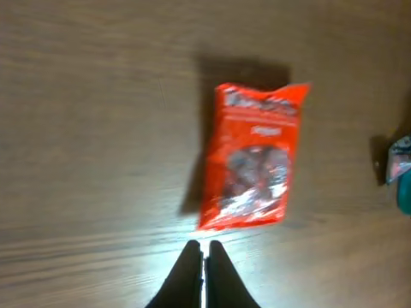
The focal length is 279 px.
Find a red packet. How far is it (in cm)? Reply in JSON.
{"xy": [252, 159], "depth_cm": 28.1}
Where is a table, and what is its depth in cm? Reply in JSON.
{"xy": [59, 128], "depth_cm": 21.3}
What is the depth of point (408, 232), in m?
0.510
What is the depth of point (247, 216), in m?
0.291
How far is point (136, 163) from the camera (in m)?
0.247
